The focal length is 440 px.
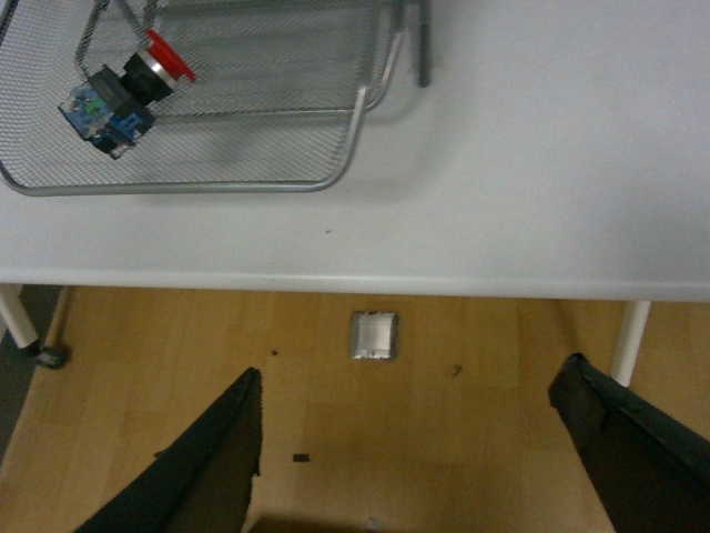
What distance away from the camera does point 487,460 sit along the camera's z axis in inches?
38.71

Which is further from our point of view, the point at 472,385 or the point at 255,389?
the point at 472,385

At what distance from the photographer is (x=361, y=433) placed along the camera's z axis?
105.9 cm

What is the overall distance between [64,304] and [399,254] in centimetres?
138.5

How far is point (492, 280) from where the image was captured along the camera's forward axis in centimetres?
30.7

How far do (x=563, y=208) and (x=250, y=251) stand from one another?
237 millimetres

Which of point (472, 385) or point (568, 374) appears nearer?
point (568, 374)

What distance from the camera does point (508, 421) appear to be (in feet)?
3.287

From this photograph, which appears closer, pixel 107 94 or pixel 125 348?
pixel 107 94

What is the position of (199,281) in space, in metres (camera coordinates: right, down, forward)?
(-0.125, 0.008, 0.354)

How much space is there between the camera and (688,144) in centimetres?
31.2

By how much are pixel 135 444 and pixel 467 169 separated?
118.5 centimetres

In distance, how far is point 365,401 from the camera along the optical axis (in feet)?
3.551

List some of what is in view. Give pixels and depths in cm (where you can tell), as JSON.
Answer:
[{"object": "button", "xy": [121, 94], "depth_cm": 27.6}, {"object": "table leg", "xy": [629, 333], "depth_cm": 85.5}, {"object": "rack", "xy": [223, 121]}]

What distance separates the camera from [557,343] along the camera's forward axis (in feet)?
3.402

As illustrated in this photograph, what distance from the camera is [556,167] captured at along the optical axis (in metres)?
0.324

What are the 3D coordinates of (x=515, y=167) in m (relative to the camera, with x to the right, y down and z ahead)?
(0.120, -0.079, 0.331)

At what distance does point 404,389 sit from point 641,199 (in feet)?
2.764
